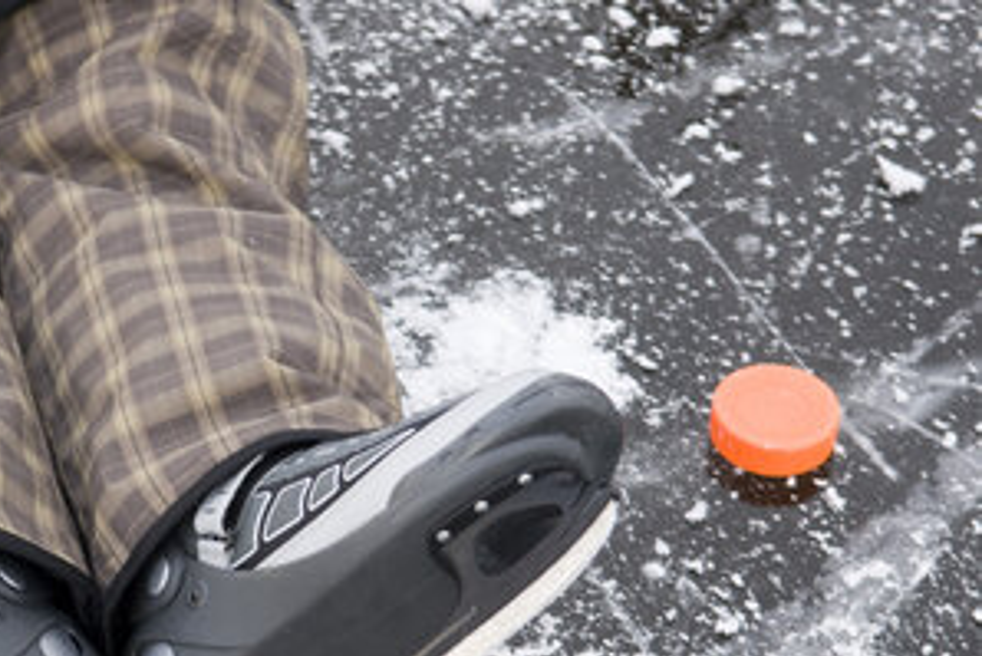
What is the true 3D distance from the spot at pixel column 607, row 173 to the orange hockey puck near column 776, row 420? Roughly is fine.
around 1 foot
How far away does the spot at pixel column 944, row 423 sit from the point where this was shot? Roughly is fine.
around 5 feet
I need to know: is the orange hockey puck over 3 feet from the camera?
yes
